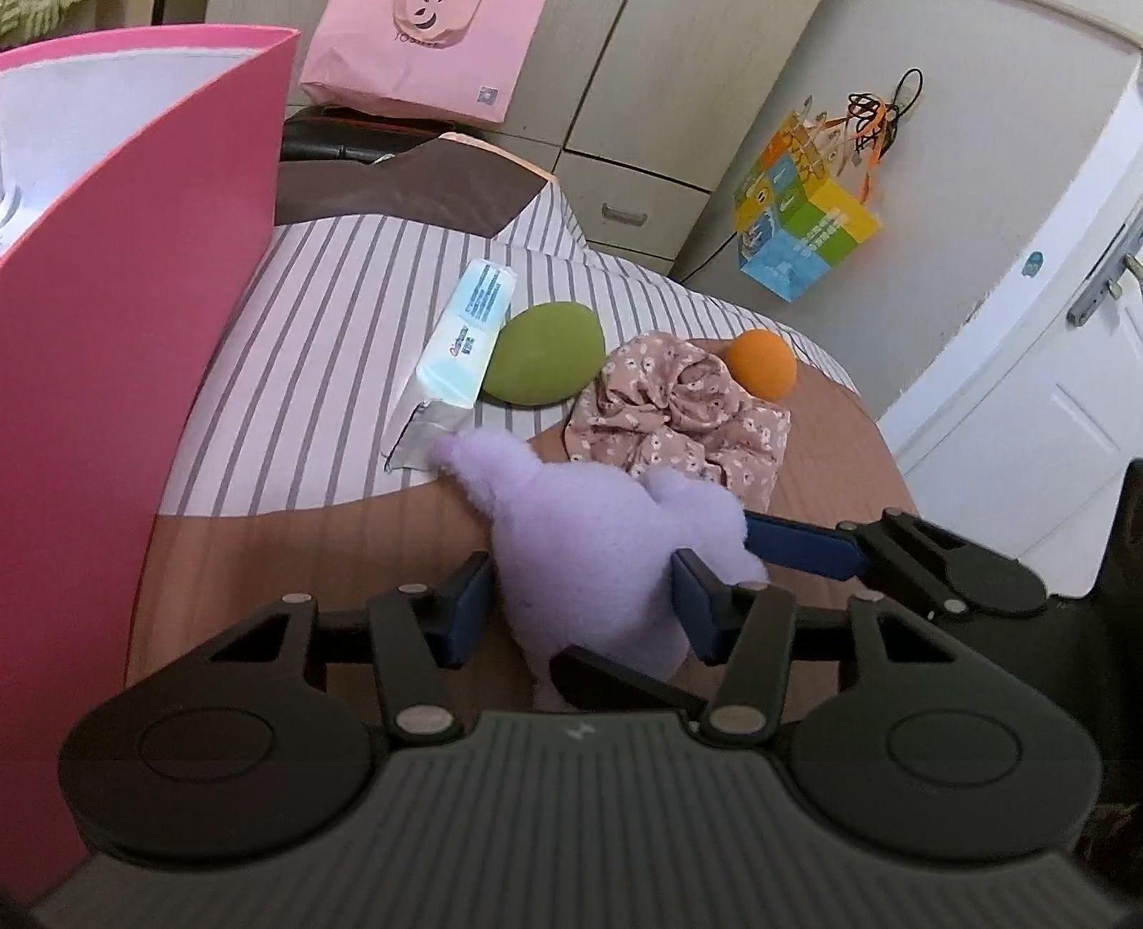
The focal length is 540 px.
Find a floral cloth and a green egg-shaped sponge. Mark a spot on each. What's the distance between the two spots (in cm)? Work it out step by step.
Floral cloth: at (664, 401), depth: about 22.1 cm
Green egg-shaped sponge: at (549, 349), depth: about 20.5 cm
Gap in the image plane: about 5.1 cm
Depth gap = 22.1 - 20.5 = 1.6 cm
Total distance = sqrt(gap in the image plane^2 + depth gap^2) = sqrt(5.1^2 + 1.6^2) = 5.3 cm
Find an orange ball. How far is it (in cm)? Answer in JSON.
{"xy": [759, 359], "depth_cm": 26.8}
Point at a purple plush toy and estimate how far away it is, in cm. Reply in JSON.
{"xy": [585, 537], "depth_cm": 13.6}
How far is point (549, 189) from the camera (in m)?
0.434
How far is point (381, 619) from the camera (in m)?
0.092
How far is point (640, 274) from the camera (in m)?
0.429
